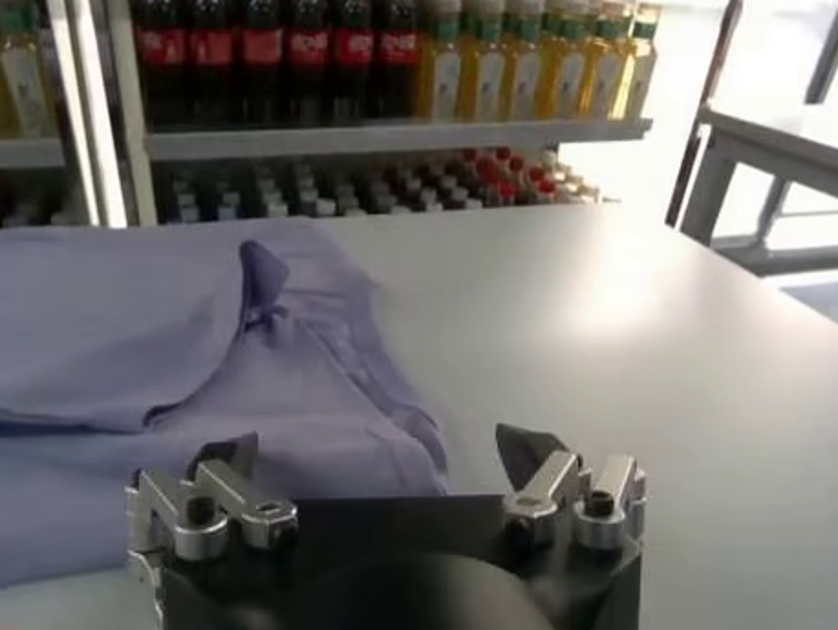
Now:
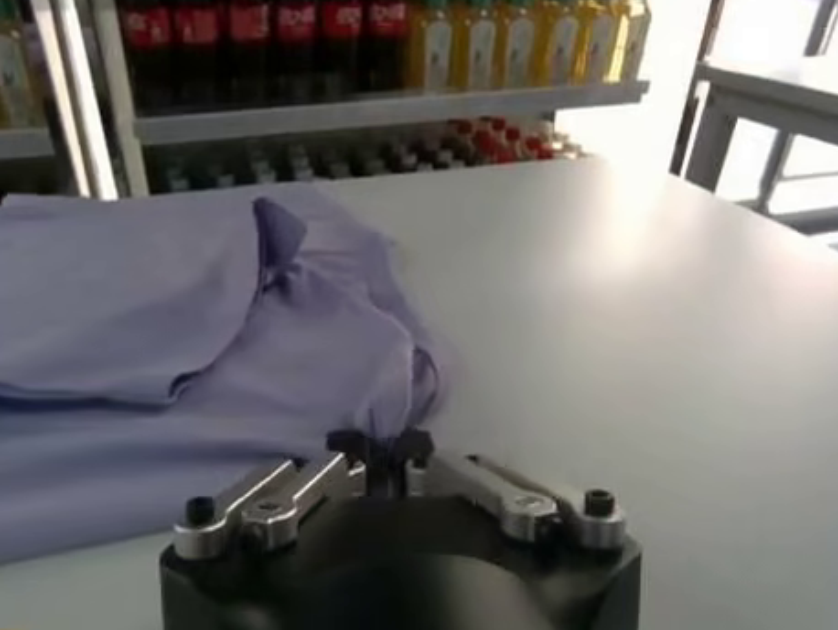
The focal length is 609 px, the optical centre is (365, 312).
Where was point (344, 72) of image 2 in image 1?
[354, 98]
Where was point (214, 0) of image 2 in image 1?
[230, 23]
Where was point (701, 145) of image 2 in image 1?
[701, 185]
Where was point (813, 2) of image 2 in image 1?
[815, 48]
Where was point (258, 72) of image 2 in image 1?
[269, 94]
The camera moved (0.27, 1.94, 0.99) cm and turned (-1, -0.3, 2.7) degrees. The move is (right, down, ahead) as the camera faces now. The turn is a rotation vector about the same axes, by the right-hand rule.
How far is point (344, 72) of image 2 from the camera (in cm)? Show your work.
Same point in image 1: (354, 98)
Lens distortion: small
With the camera's turn undone = (354, 98) rotated by (1, 0.3, -2.7) degrees = (347, 87)
Disparity in y = 87 - 72 = 15 px
Pixels from centre = 87 - 312 = -225 px
Depth = (focal length * move down - pixels from centre * move ahead) / disparity = (609 * 1.94 - (-225) * 0.99) / 15 = (1181.46 - (-222.75)) / 15 = 1404.21 / 15 = 93.6 cm
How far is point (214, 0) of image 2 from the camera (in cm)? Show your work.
Same point in image 1: (230, 23)
Lens distortion: small
With the camera's turn undone = (230, 23) rotated by (1, 0.3, -2.7) degrees = (218, 17)
Disparity in y = 17 - 0 = 17 px
Pixels from centre = 17 - 312 = -295 px
Depth = (focal length * move down - pixels from centre * move ahead) / disparity = (609 * 1.94 - (-295) * 0.99) / 17 = (1181.46 - (-292.05)) / 17 = 1473.51 / 17 = 86.7 cm
